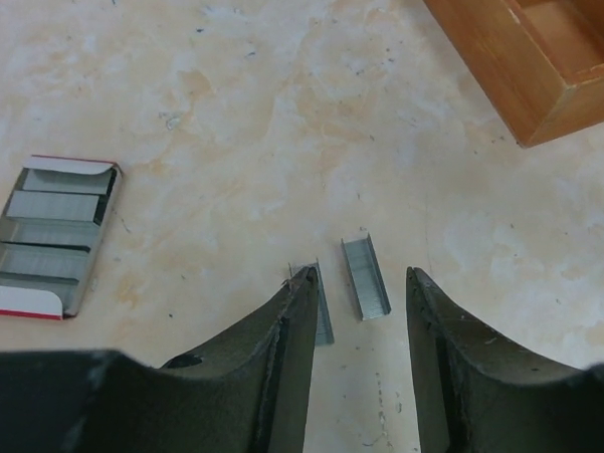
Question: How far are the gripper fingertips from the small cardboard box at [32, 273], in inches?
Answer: The small cardboard box is 5.4 in away.

